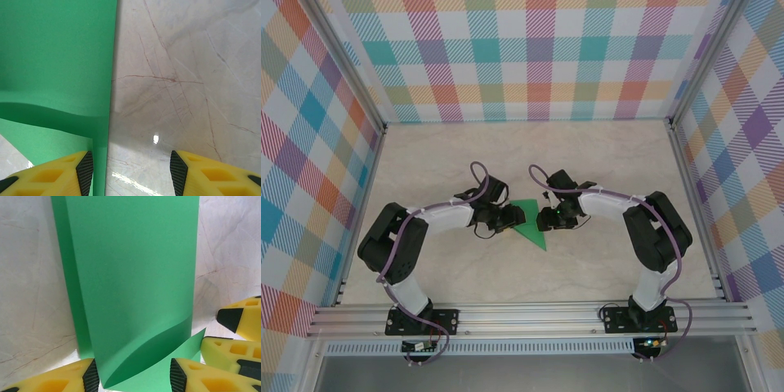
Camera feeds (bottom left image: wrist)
Relative to the jaws and in their own frame, the paper at [131, 270] is 0.1 inches to the left, 1.6 inches up and 1.4 inches forward.
